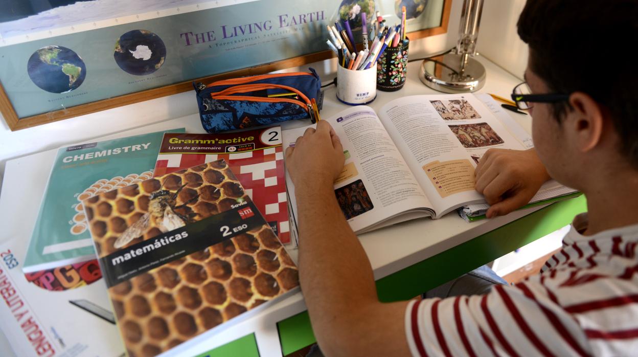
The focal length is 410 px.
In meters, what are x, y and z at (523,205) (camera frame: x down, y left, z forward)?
(0.05, -0.39, 0.78)

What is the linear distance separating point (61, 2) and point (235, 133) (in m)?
0.42

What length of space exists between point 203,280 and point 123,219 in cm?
20

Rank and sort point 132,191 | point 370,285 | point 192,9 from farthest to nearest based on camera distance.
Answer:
point 192,9
point 132,191
point 370,285

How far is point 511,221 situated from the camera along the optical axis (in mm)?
812

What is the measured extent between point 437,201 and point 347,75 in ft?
1.29

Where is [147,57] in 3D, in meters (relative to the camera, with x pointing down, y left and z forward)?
(-0.27, 0.39, 0.93)

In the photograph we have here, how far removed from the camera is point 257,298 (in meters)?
0.62

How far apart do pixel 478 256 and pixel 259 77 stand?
2.02 feet

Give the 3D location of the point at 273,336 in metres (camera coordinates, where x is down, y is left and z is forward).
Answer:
(0.26, 0.07, 0.67)

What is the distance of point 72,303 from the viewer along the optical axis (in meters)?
0.64

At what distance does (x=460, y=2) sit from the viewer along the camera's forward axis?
120cm

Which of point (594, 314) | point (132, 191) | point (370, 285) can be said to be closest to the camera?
point (594, 314)

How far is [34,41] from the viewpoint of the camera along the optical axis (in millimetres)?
824

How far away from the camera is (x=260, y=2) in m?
0.96

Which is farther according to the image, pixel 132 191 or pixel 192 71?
pixel 192 71

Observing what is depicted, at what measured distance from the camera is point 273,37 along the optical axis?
3.36ft

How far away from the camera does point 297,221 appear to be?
74cm

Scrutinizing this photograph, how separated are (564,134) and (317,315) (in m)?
0.43

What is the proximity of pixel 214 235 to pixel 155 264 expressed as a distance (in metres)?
0.10

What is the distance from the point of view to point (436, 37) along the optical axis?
4.08 ft

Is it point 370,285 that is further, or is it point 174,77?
point 174,77
